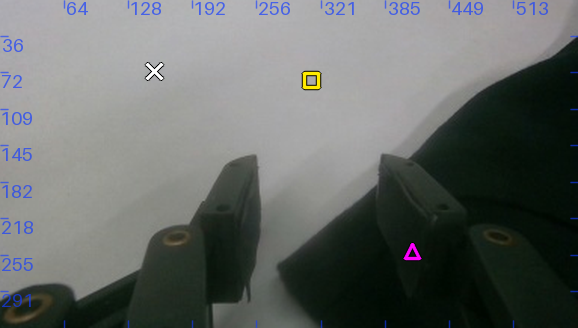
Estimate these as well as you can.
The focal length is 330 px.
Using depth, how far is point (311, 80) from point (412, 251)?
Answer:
Straight line: 10.7 cm.
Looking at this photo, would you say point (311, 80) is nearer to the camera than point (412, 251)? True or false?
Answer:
false
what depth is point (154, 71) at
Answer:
Point (154, 71) sits about 15.1 cm away.
